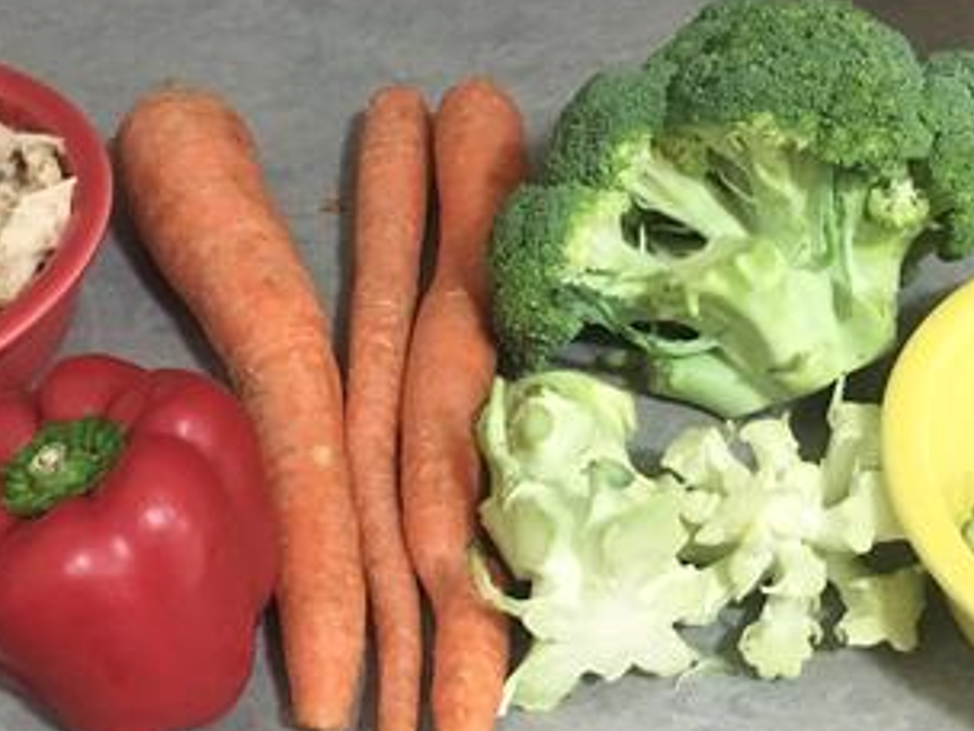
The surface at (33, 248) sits 0.81 metres from the camera.
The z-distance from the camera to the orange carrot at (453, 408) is 0.81 metres.
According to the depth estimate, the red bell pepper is 0.72 metres from the camera.
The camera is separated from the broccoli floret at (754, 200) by 0.79 metres.
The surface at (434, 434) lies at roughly 0.81 metres from the camera.
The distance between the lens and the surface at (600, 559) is 0.75 metres.
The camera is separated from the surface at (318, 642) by 0.77 metres.
